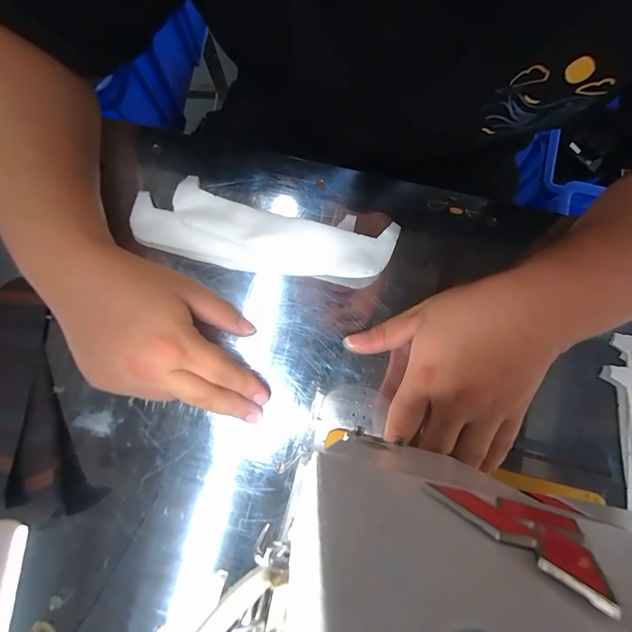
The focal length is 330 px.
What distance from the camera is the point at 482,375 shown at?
8.55 inches

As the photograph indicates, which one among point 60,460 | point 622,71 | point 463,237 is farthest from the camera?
point 463,237

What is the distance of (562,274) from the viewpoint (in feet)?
0.712

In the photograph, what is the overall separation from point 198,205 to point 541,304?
0.897ft

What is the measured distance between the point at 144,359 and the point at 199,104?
3.286 feet

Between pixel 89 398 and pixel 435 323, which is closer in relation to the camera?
pixel 435 323

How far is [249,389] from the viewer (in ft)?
0.860

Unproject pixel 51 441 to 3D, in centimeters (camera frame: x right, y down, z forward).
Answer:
(-21.6, 10.2, 26.8)

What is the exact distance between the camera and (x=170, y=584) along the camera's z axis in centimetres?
23.9

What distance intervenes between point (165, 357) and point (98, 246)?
0.302 ft

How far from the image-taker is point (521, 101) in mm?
243

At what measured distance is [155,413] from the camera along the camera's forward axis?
0.909 ft

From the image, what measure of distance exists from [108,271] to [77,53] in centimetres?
20.4

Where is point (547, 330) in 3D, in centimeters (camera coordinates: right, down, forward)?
(15.0, 0.9, 21.3)

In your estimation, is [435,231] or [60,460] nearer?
[60,460]

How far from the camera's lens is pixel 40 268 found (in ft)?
0.737

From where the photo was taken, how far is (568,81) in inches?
8.69

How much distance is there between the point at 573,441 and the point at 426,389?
0.157 m

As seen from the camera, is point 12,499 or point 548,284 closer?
point 548,284

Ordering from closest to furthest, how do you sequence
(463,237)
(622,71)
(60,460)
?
1. (622,71)
2. (60,460)
3. (463,237)

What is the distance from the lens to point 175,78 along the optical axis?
567mm

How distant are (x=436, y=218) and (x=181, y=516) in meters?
0.449

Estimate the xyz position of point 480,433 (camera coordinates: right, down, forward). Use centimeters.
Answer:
(11.5, 8.2, 23.0)
